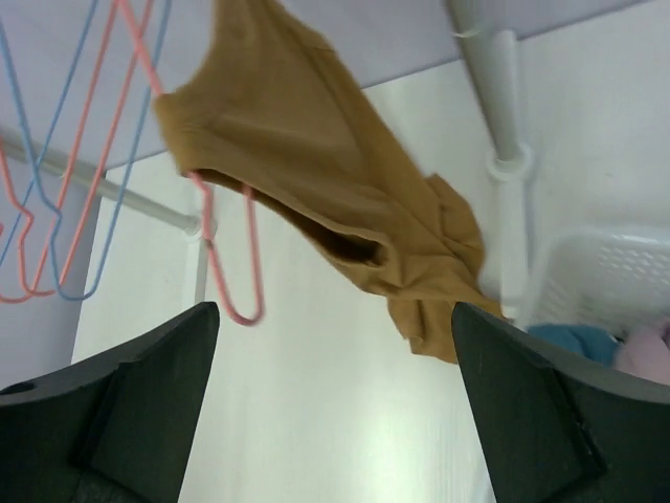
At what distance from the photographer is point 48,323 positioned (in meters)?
0.826

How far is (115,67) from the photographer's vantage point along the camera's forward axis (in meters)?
0.608

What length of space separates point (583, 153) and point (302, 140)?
0.354 m

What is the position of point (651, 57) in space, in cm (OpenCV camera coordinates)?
(36.0, -22.9, 46.7)

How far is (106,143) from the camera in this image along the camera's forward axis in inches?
32.08

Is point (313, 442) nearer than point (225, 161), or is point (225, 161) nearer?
point (225, 161)

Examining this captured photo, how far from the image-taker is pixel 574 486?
7.4cm

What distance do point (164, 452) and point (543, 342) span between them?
0.099m

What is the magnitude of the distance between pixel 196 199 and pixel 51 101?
283 millimetres

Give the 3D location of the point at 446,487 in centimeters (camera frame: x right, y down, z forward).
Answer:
(12.0, 25.8, 45.2)

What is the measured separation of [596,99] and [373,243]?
35.2 cm

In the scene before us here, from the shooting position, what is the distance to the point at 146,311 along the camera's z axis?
0.746 m

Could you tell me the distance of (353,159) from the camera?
389mm

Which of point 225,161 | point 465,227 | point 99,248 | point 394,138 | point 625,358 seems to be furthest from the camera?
point 99,248

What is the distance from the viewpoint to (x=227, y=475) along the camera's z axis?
1.909ft

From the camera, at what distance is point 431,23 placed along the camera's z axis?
525mm

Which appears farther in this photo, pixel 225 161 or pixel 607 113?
pixel 607 113
